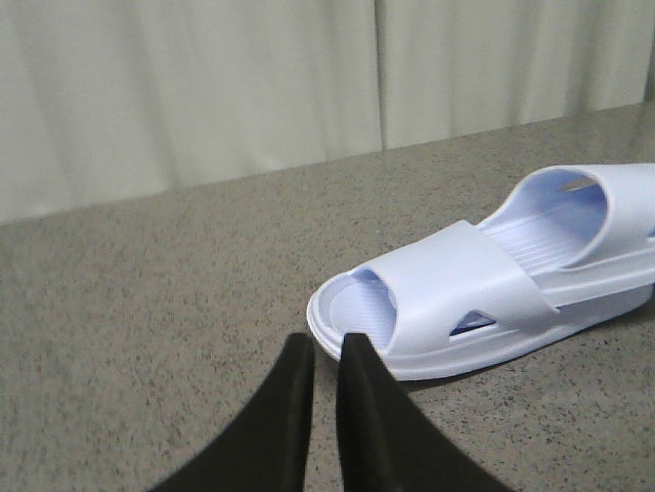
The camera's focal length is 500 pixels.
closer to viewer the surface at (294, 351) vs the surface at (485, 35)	the surface at (294, 351)
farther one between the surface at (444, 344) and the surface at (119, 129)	the surface at (119, 129)
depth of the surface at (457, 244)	31.6 cm
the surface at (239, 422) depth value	7.6 cm
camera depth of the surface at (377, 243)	43.6 cm
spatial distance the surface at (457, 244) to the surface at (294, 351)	23.4 cm
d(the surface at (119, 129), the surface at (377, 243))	29.5 cm
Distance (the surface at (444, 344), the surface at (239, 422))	22.0 cm
